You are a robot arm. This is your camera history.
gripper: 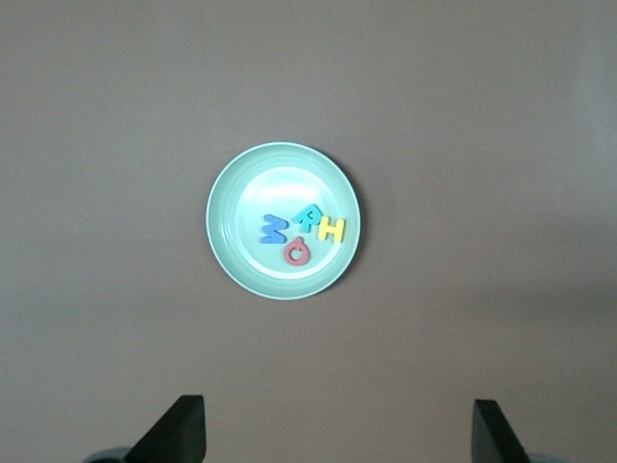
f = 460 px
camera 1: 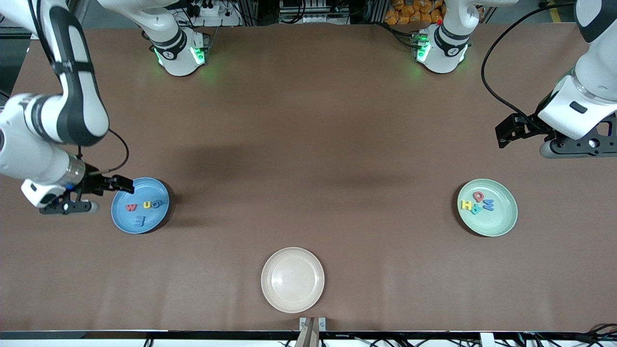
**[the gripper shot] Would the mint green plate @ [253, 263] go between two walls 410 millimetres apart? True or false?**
True

